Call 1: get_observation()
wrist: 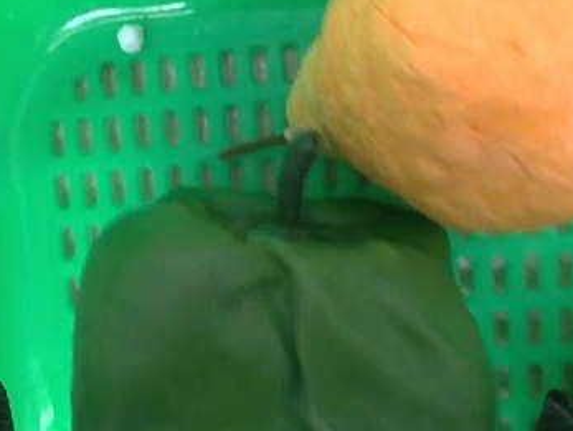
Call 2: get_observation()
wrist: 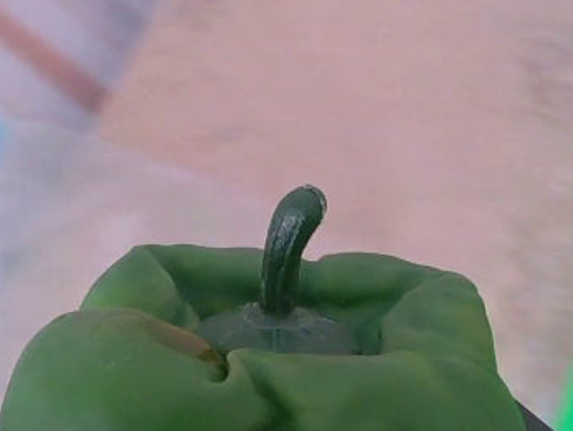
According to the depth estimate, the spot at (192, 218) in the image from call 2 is sixty centimetres from the camera.
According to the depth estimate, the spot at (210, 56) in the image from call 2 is sixty-nine centimetres from the camera.
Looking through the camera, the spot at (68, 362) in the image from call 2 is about seven centimetres away.
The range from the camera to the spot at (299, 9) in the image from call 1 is thirteen centimetres.
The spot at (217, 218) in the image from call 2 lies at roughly fifty-nine centimetres from the camera.
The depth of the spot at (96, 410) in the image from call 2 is seven centimetres.
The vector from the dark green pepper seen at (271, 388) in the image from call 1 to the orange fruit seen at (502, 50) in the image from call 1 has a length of five centimetres.
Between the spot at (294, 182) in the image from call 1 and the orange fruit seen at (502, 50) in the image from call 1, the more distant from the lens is the spot at (294, 182) in the image from call 1.
